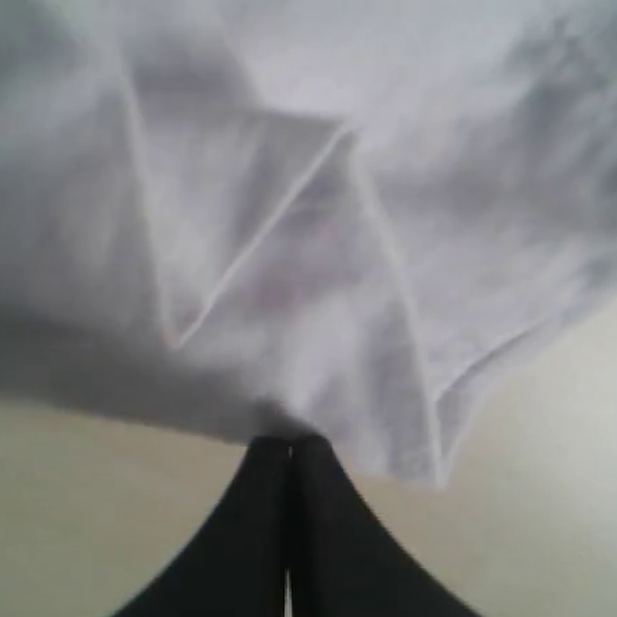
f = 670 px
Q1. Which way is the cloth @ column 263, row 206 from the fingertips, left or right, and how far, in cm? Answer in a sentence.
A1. For the fingers to line up with the cloth @ column 263, row 206, the hand should shift 0.4 cm left.

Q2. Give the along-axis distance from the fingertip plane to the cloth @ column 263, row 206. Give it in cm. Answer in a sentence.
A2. The cloth @ column 263, row 206 lies ahead of the gripper tips, along the gripper axis, by 1.7 cm.

